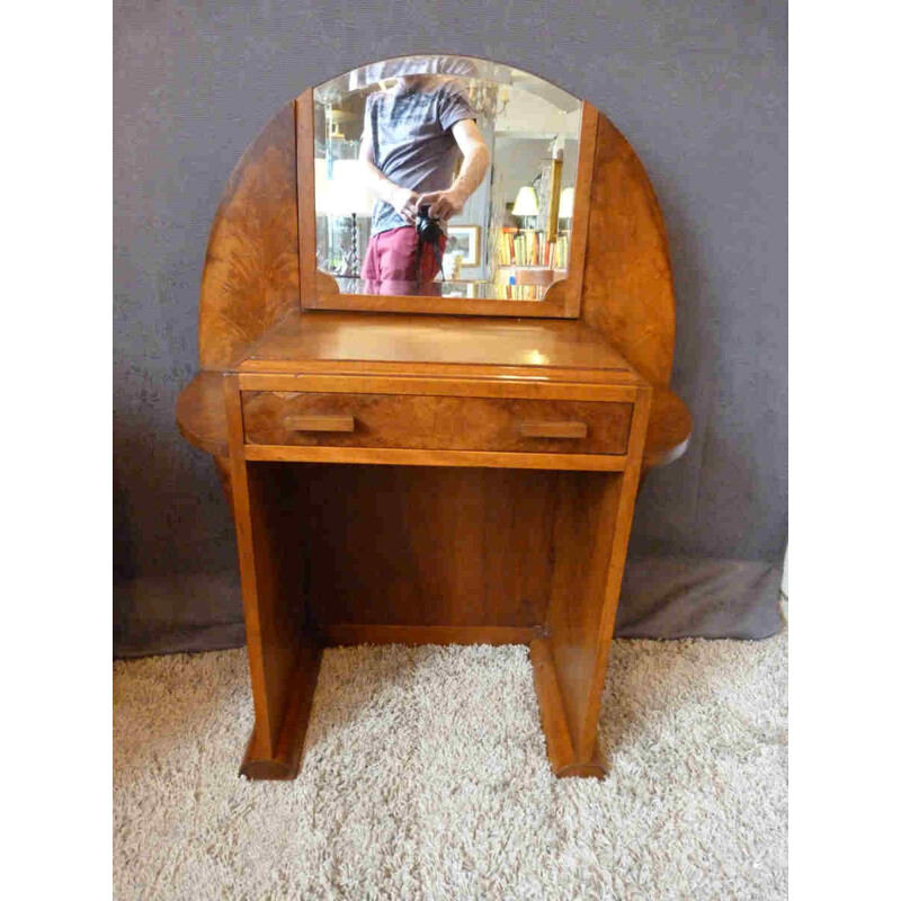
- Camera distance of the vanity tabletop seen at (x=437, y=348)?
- Its depth is about 1.33 metres.
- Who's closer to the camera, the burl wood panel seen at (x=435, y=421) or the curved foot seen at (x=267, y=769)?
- That's the burl wood panel.
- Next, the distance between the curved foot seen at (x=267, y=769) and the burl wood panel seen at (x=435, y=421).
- Close to 0.72 metres.
